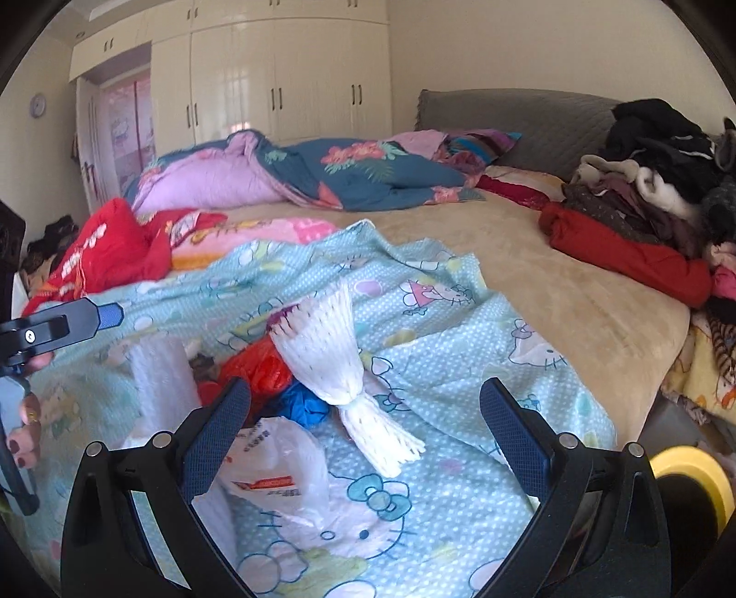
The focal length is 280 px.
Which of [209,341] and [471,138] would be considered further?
[471,138]

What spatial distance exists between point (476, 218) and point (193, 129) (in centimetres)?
253.5

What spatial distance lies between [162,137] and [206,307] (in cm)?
257.2

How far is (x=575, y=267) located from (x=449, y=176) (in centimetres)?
60.4

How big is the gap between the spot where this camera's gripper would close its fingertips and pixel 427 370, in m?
0.15

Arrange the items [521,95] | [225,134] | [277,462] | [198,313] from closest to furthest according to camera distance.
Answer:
[277,462] < [198,313] < [521,95] < [225,134]

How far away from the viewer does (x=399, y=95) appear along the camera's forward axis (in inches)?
90.53

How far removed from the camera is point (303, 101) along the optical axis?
2139 mm

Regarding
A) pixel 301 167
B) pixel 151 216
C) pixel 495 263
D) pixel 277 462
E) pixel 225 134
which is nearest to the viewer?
pixel 277 462

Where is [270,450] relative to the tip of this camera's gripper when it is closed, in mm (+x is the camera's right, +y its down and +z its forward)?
(-54, 45, 4)

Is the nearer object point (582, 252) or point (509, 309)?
point (509, 309)

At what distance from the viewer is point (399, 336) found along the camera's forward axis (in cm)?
30.4

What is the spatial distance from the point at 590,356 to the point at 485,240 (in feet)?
1.28

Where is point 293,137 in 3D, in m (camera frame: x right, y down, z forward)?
(-0.694, -1.579, 2.310)

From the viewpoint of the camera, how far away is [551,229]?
1.924 ft

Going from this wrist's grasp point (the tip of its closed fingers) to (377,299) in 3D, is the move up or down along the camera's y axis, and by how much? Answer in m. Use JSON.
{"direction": "up", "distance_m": 0.040}

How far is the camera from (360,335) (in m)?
0.32

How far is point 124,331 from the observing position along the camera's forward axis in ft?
1.03

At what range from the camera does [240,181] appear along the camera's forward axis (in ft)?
3.12

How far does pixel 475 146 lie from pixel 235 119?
2.09m

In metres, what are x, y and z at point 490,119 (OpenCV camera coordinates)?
(0.742, -1.087, 1.305)

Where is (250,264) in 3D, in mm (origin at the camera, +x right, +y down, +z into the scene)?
(-192, -62, 441)

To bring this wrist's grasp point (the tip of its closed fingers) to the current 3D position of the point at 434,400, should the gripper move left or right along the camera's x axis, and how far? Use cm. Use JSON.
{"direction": "right", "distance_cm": 5.7}

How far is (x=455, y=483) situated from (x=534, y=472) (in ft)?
0.43

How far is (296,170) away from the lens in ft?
2.93

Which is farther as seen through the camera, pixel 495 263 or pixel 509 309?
pixel 495 263

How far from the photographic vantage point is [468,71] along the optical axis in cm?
146.9
